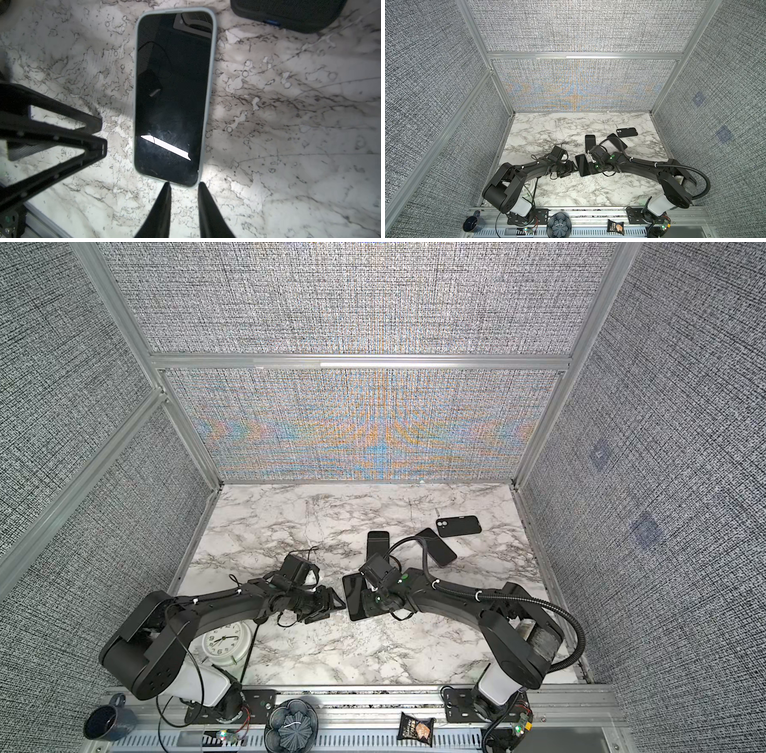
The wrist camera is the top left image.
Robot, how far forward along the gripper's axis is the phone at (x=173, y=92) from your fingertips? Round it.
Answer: 6 cm.
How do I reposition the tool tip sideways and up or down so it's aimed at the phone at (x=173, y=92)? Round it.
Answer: 1 cm left / 5 cm up.
